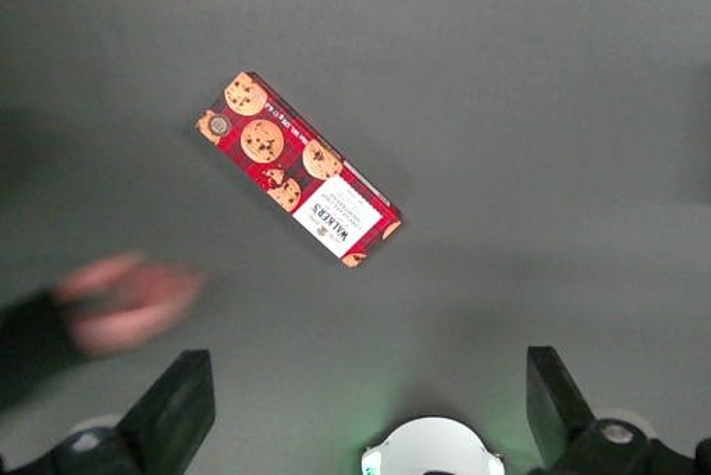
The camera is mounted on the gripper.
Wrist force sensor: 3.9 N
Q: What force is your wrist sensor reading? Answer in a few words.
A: 3.9 N
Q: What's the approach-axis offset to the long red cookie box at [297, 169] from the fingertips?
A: 41.8 centimetres
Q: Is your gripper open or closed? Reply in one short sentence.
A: My gripper is open.
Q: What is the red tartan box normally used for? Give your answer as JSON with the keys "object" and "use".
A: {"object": "red tartan box", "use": "packaging and storing cookies"}
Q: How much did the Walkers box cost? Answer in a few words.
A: Can't tell from the photo.
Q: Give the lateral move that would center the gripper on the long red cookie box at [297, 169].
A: 10.0 centimetres left
